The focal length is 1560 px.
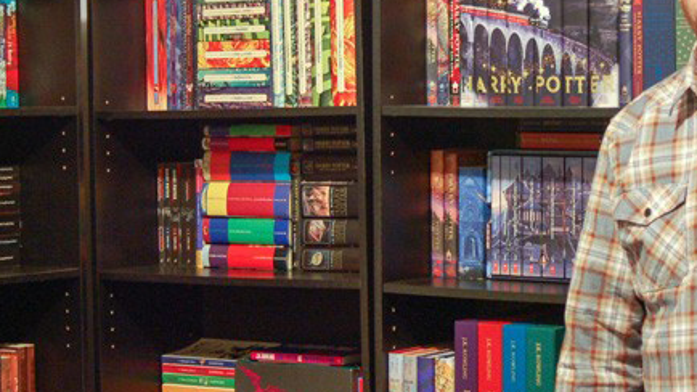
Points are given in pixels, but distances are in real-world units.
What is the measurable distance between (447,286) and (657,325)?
0.91 m

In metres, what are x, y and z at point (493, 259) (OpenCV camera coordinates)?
(0.29, 0.13, 3.10)

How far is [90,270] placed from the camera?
11.5 feet

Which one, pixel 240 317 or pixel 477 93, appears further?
pixel 240 317

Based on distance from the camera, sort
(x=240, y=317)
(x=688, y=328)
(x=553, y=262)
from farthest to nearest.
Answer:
(x=240, y=317) > (x=553, y=262) > (x=688, y=328)

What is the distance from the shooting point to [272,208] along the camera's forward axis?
340cm

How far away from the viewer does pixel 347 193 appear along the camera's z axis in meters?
3.34

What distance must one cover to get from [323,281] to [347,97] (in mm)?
390

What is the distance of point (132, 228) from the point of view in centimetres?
357

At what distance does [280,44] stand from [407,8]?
12.7 inches

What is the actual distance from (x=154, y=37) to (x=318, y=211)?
1.85 feet

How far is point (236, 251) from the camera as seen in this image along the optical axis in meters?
3.44

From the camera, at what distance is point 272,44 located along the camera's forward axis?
3344mm

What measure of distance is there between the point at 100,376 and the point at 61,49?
727 millimetres

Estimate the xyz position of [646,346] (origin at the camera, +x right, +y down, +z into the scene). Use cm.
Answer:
(42, 21, 219)

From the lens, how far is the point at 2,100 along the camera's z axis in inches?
136

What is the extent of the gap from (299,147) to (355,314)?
44 cm

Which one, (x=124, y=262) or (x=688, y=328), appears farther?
(x=124, y=262)

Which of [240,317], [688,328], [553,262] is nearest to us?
[688,328]

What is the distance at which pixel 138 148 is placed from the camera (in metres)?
3.59

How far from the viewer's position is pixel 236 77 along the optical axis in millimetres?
3383

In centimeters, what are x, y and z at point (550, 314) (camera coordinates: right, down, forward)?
(41, 24, 314)

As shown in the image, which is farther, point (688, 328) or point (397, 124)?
point (397, 124)
